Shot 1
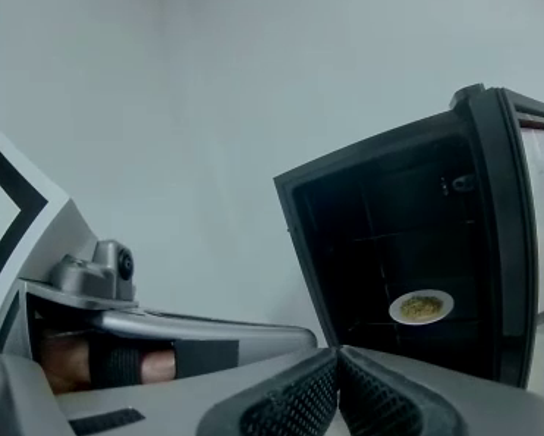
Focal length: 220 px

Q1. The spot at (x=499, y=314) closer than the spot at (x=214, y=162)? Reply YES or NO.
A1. YES

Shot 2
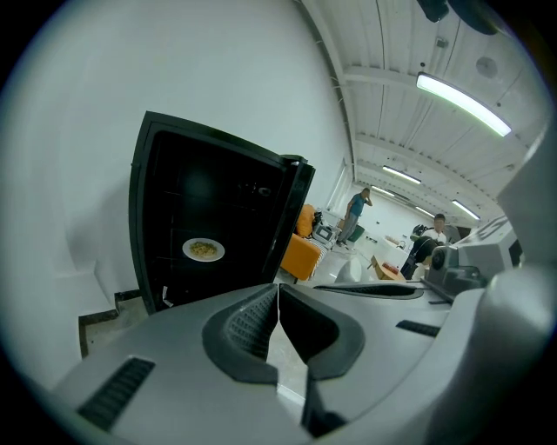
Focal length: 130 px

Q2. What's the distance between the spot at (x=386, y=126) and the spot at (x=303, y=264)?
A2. 330.2cm

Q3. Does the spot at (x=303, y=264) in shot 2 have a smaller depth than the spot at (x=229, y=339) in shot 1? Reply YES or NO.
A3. NO

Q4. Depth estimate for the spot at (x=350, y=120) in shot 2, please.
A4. 217.5cm

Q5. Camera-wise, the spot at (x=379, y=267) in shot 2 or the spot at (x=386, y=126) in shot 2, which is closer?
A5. The spot at (x=379, y=267) in shot 2

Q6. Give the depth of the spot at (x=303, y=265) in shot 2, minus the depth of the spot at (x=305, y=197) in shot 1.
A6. 94.4cm

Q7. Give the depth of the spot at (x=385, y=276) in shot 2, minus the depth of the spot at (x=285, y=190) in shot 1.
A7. 100.6cm

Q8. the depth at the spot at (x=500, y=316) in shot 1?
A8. 17.7cm

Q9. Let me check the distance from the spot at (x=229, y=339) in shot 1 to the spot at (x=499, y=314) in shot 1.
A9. 33.9cm

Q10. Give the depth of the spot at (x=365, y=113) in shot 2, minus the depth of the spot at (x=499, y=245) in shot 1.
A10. 178.7cm

